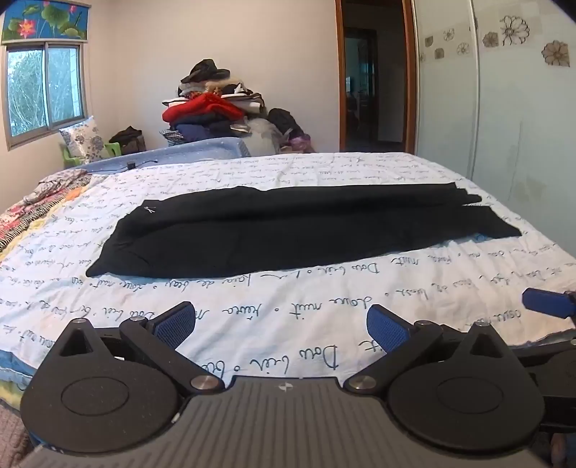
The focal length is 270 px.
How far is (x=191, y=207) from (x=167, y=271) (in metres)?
0.208

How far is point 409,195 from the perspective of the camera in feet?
1.668

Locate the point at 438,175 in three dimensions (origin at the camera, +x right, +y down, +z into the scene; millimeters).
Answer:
(450, -192, 679)

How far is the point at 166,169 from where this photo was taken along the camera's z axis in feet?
3.019

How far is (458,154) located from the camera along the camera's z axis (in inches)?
42.58

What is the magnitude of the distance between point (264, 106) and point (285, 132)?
1.262ft

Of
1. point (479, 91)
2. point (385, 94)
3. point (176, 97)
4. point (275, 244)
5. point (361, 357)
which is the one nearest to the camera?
point (361, 357)

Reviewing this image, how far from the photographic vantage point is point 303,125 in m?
2.648

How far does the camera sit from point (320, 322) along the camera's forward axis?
0.854 feet

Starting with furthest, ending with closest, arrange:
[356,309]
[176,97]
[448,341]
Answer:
1. [176,97]
2. [356,309]
3. [448,341]

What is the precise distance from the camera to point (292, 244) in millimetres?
402

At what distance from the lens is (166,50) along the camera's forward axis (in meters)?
2.186

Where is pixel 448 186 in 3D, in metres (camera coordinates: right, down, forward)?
(0.417, -0.140, 0.583)

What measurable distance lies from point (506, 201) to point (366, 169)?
23.11 inches

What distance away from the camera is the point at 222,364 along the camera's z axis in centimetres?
22.2

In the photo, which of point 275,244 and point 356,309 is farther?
point 275,244

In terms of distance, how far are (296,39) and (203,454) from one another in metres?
3.012

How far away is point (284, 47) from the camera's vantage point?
223.1cm

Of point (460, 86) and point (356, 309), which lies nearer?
point (356, 309)

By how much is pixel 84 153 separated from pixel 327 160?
7.423 ft

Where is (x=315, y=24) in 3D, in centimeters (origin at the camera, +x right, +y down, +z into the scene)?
(32.1, -223.8, 208.5)

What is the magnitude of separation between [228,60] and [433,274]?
2865 mm
